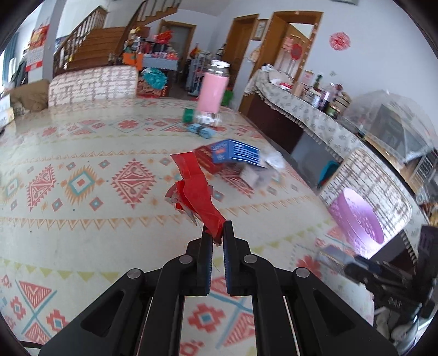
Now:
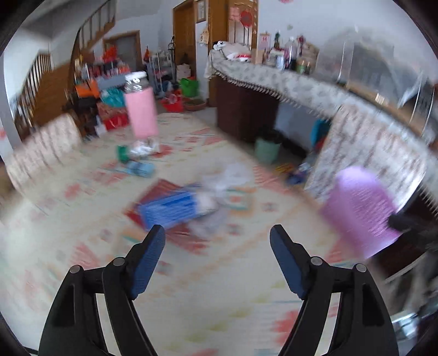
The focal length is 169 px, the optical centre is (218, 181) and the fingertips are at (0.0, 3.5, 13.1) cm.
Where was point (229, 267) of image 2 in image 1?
[267, 211]
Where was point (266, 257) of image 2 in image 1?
[292, 214]
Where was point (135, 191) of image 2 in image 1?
[196, 143]
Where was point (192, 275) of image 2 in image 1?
[240, 207]
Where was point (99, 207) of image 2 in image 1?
[161, 143]
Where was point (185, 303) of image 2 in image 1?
[233, 224]
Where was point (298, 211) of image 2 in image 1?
[313, 198]
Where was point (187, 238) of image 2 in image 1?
[238, 183]
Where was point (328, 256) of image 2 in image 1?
[329, 231]
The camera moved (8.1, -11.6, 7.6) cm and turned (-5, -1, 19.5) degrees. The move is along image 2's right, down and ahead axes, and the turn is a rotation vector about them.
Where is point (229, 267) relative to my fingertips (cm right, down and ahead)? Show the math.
Same point in image 1: (267, 211)
Lens distortion: too large to triangulate
Estimated depth: about 19.6 cm
Right of the camera: about 1.5 cm
Down from the camera: about 10.9 cm
Offset = (right, down, depth) - fingertips = (1.5, 10.9, 19.6) - (0.0, 3.5, 13.1) = (1.5, 7.4, 6.5) cm
Between the fingers? no
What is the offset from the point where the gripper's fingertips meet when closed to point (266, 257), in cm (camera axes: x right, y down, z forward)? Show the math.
Same point in image 1: (292, 214)
Lens distortion: too large to triangulate
Estimated depth: about 20.4 cm
Right of the camera: about 6.6 cm
Down from the camera: about 10.1 cm
Offset = (right, down, depth) - fingertips = (6.6, 10.1, 20.4) - (0.0, 3.5, 13.1) = (6.6, 6.6, 7.3) cm
Between the fingers? no
